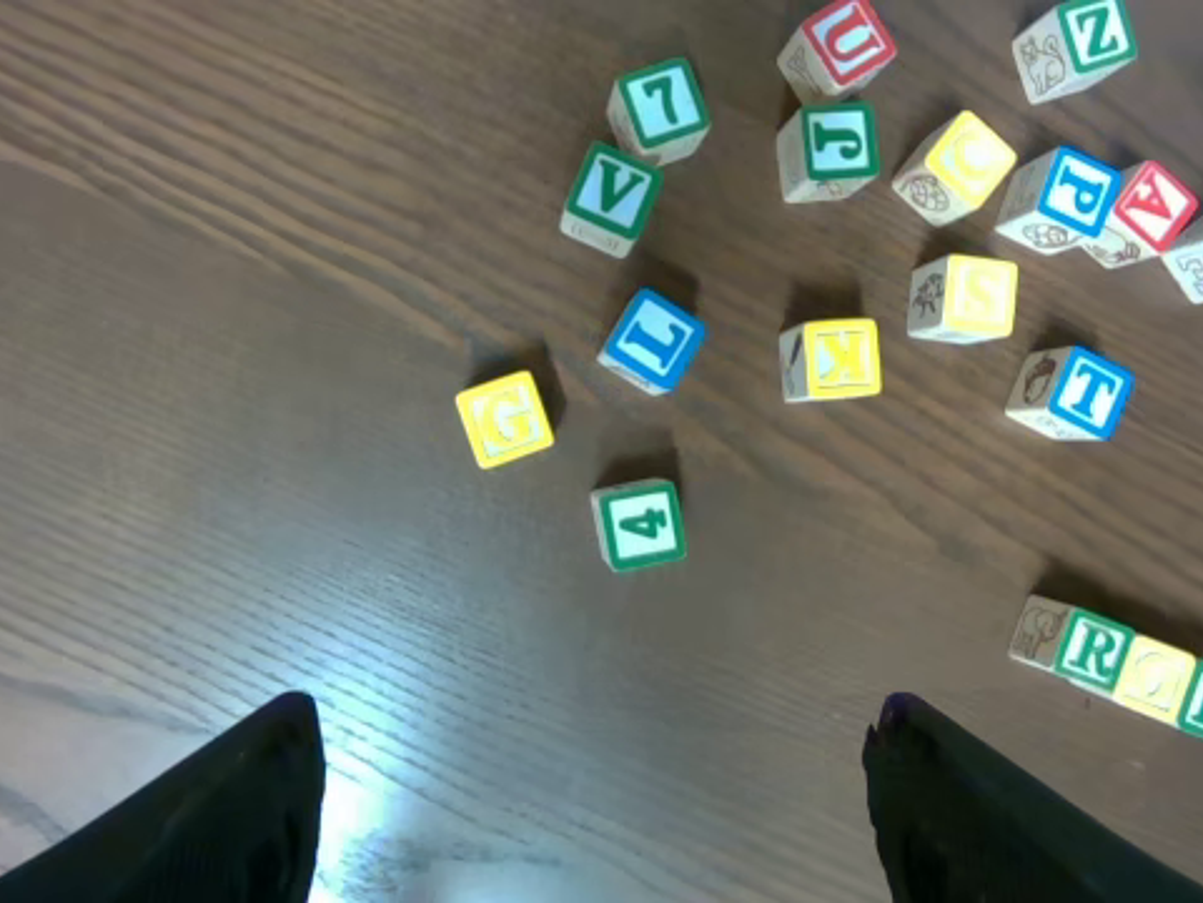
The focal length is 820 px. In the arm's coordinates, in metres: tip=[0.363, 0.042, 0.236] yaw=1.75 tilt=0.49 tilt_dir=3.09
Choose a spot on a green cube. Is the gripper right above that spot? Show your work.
Green cube: pixel (637, 512)
Going straight down, the gripper lands at: (515, 542)
Gap right in the picture ≈ 0.046 m
Gap up in the picture ≈ 0.014 m
Picture right, in the arm's axes = (cos(yaw), sin(yaw)) = (cos(1.75), sin(1.75)) = (-0.178, 0.984)
Picture up, in the arm's axes = (-sin(yaw), cos(yaw)) = (-0.984, -0.178)
Move = gap right × picture right + gap up × picture up = 0.046 × (-0.178, 0.984) + 0.014 × (-0.984, -0.178) = (-0.022, 0.043) m
Goal = tip + move = (0.363, 0.042) + (-0.022, 0.043) = (0.341, 0.085) m
Distance to move = √((-0.022)² + 0.043²) = 0.048 m
Lined up (within 0.02 m)? 0.048 ≥ 0.02, so no
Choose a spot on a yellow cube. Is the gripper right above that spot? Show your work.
Yellow cube: pixel (502, 417)
Going straight down, the gripper lands at: (515, 542)
Gap right in the picture ≈ -0.006 m
Gap up in the picture ≈ 0.050 m
Picture right, in the arm's axes = (cos(yaw), sin(yaw)) = (cos(1.75), sin(1.75)) = (-0.178, 0.984)
Picture up, in the arm's axes = (-sin(yaw), cos(yaw)) = (-0.984, -0.178)
Move = gap right × picture right + gap up × picture up = -0.006 × (-0.178, 0.984) + 0.050 × (-0.984, -0.178) = (-0.048, -0.015) m
Goal = tip + move = (0.363, 0.042) + (-0.048, -0.015) = (0.315, 0.027) m
Distance to move = √((-0.048)² + (-0.015)²) = 0.050 m
Lined up (within 0.02 m)? 0.050 ≥ 0.02, so no
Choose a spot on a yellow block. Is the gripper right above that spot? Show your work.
Yellow block: pixel (1161, 665)
Going straight down, the gripper lands at: (515, 542)
Gap right in the picture ≈ 0.267 m
Gap up in the picture ≈ -0.050 m
Picture right, in the arm's axes = (cos(yaw), sin(yaw)) = (cos(1.75), sin(1.75)) = (-0.178, 0.984)
Picture up, in the arm's axes = (-sin(yaw), cos(yaw)) = (-0.984, -0.178)
Move = gap right × picture right + gap up × picture up = 0.267 × (-0.178, 0.984) + (-0.050) × (-0.984, -0.178) = (0.002, 0.272) m
Goal = tip + move = (0.363, 0.042) + (0.002, 0.272) = (0.365, 0.314) m
Distance to move = √(0.002² + 0.272²) = 0.272 m
Lined up (within 0.02 m)? 0.272 ≥ 0.02, so no
